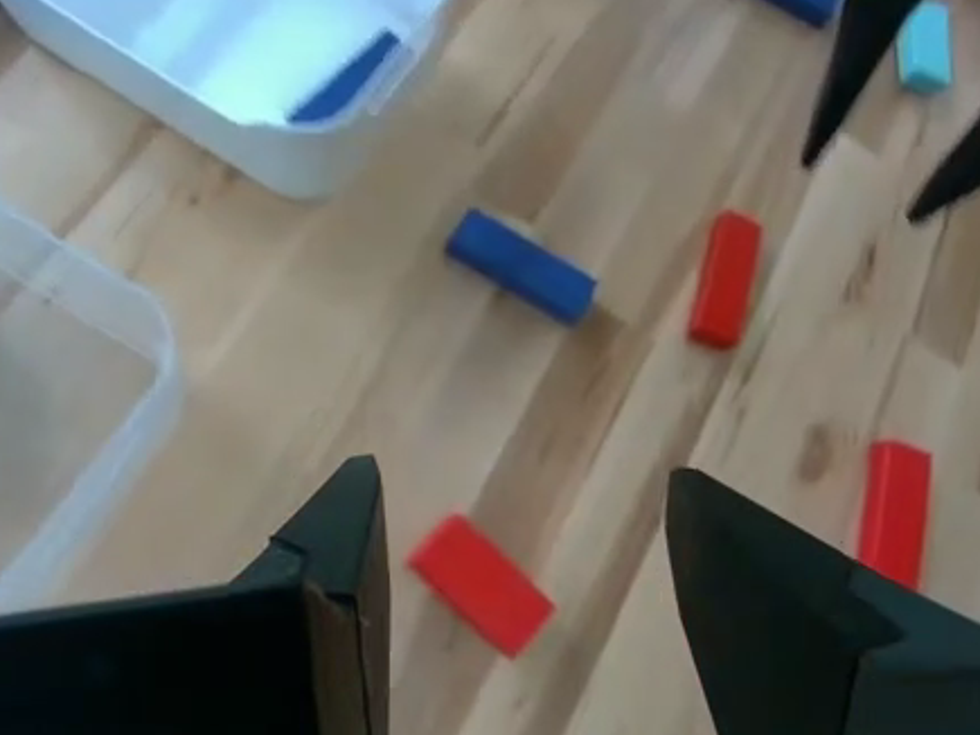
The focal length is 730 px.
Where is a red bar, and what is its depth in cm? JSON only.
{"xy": [900, 463], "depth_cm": 39.2}
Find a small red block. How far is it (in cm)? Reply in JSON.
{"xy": [467, 571], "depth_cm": 31.4}
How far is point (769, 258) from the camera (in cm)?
42.2
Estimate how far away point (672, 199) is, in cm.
41.4
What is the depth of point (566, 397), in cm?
37.1
